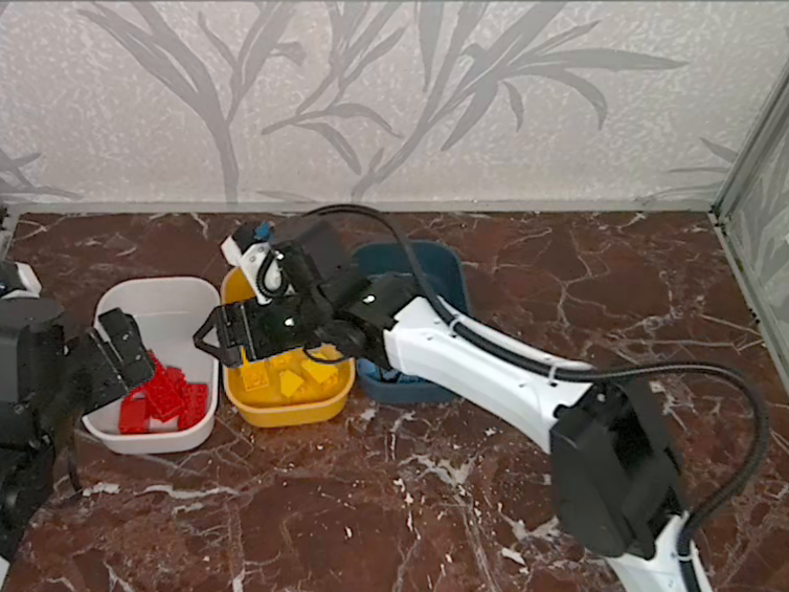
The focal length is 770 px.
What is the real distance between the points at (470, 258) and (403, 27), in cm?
35.4
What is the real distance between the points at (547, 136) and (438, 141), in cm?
16.5
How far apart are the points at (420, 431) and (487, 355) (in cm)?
38.9
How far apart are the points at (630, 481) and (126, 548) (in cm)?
57.7
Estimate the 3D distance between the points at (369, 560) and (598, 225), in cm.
64.9
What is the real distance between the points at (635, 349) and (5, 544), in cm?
86.1
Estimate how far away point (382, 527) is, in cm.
90.3
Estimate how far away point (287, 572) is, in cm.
87.1
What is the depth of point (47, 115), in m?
1.130
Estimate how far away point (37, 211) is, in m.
1.240
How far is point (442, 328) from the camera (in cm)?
65.9
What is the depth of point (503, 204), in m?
1.267
